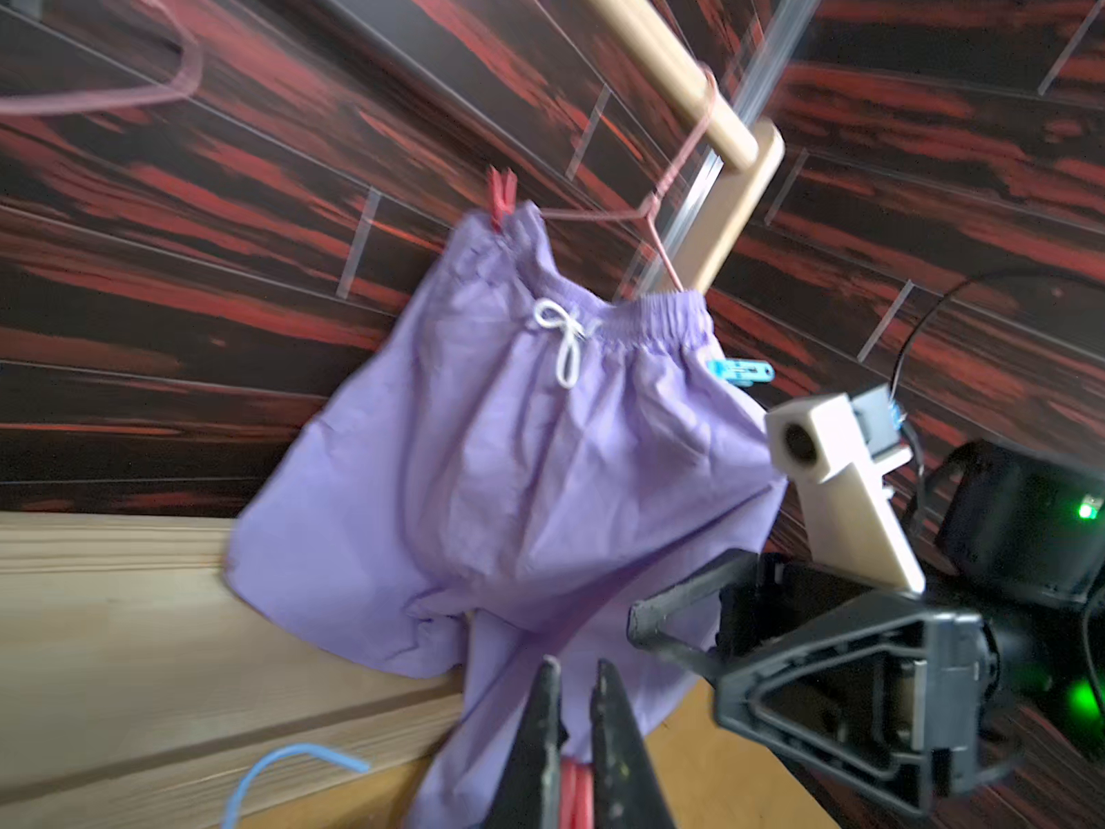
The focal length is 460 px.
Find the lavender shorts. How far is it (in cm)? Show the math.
Position in the image: (534, 464)
Opposite edges: (408, 675), (696, 294)
Size in pixels = sqrt((696 - 408)^2 + (675 - 294)^2) = 478 px
True size ≈ 42.3 cm
Distance = focal length * true size / size in pixels = 460 * 42.3 / 478 = 40.7 cm
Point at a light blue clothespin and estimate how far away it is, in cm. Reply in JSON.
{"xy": [741, 372], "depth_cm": 33.5}
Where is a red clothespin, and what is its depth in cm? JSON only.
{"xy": [502, 179], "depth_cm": 44.3}
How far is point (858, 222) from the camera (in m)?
0.644
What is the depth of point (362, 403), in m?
0.488
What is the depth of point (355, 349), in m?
0.526
